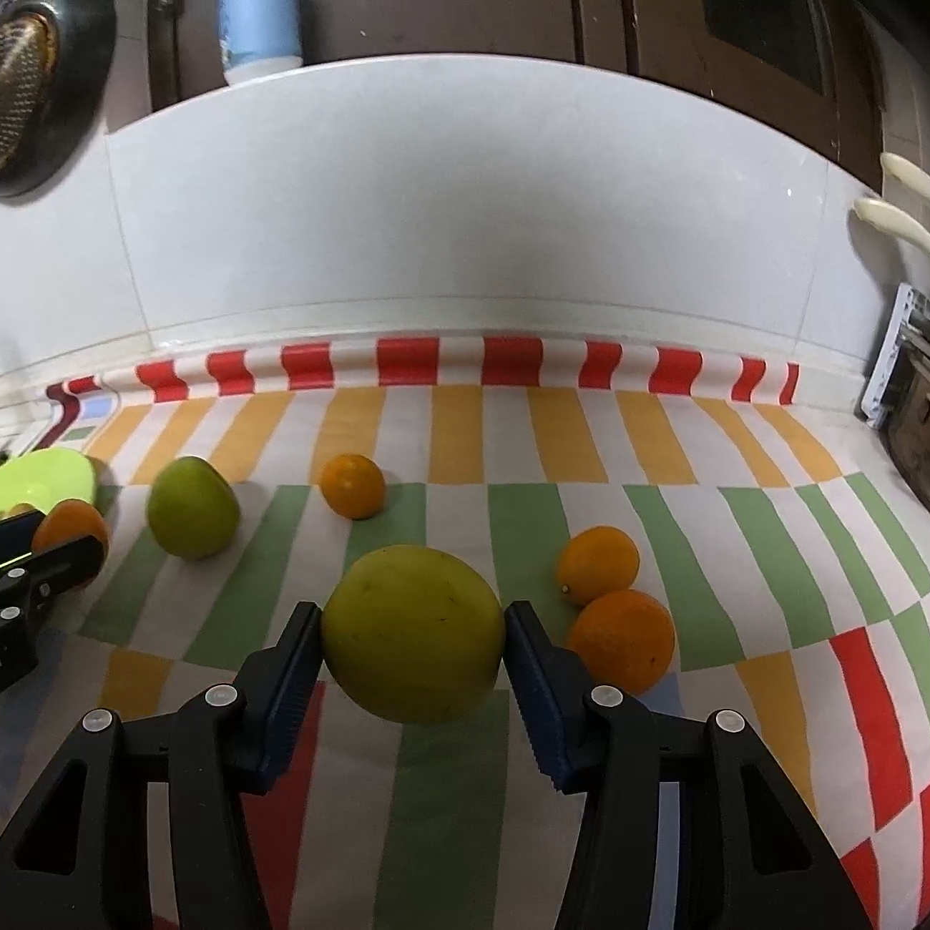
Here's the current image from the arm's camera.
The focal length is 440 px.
A gripper closing on the large yellow-green round fruit needs an opening of about 4.7 centimeters.
The large yellow-green round fruit @ column 413, row 633 and the smaller orange @ column 597, row 564 sit about 9.7 centimeters from each other.
Between the smaller orange and the large yellow-green round fruit, the more distant from the lens is the smaller orange.
